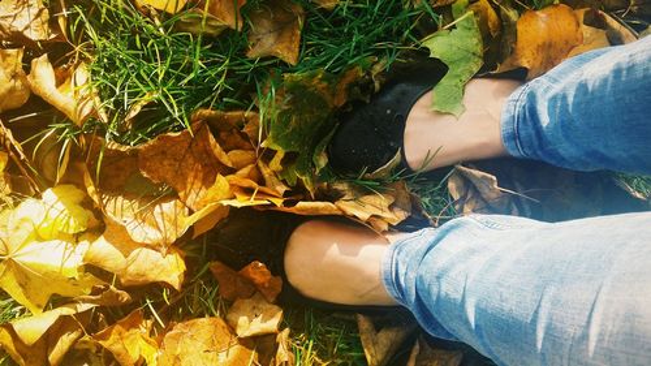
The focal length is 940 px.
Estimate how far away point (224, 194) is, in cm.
104.7
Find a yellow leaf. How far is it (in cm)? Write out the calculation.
Position in the image: (134, 259)
Endpoints: (90, 245), (182, 275)
Apparent size = sqrt((182 - 90)**2 + (275 - 245)**2) = 97 px
Actual size ~ 10.9 cm
Distance from the camera = focal length * actual size / apparent size = 940 * 10.9 / 97 = 105.6 cm
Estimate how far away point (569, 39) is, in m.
1.11
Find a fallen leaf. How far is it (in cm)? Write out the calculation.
Position in the image: (133, 196)
Endpoints: (87, 141), (175, 240)
Apparent size = sqrt((175 - 87)**2 + (240 - 141)**2) = 132 px
Actual size ~ 14.9 cm
Distance from the camera = focal length * actual size / apparent size = 940 * 14.9 / 132 = 106.1 cm
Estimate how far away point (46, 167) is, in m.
1.08
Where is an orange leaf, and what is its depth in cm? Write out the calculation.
Position in the image: (543, 39)
Endpoints: (499, 70), (573, 12)
Apparent size = sqrt((573 - 499)**2 + (70 - 12)**2) = 94 px
Actual size ~ 11.1 cm
Distance from the camera = focal length * actual size / apparent size = 940 * 11.1 / 94 = 111.0 cm
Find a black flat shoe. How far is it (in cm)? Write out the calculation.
Position in the image: (267, 250)
Endpoints: (224, 220), (383, 310)
Apparent size = sqrt((383 - 224)**2 + (310 - 220)**2) = 183 px
Actual size ~ 21.5 cm
Distance from the camera = focal length * actual size / apparent size = 940 * 21.5 / 183 = 110.4 cm
